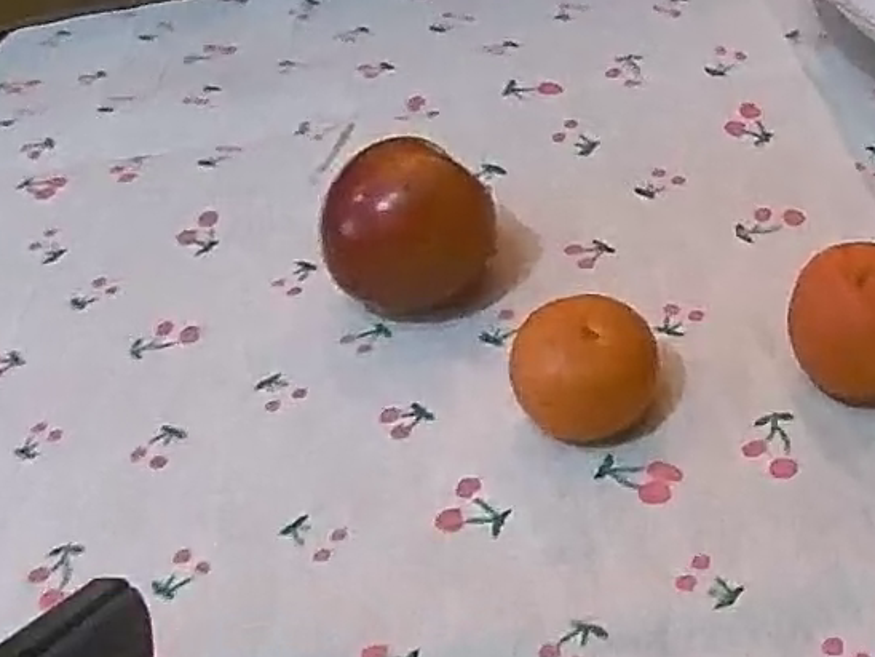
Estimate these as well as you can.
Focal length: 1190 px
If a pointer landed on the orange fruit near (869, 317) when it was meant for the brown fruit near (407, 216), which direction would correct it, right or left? Left
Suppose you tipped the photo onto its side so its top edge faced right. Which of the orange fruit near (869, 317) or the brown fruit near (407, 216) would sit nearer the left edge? The orange fruit
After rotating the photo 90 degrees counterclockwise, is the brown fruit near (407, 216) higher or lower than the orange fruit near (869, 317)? Lower
